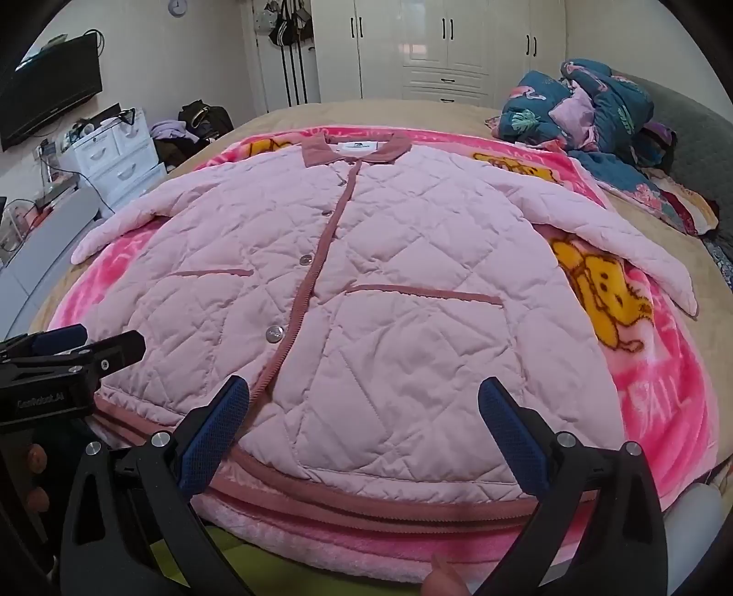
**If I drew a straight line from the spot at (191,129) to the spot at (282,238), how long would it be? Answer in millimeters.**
2176 mm

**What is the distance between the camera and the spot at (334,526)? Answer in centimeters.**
13.9 cm

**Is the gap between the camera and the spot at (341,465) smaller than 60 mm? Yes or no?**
no

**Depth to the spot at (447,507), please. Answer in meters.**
0.130 m

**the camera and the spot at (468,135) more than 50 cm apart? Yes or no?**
yes

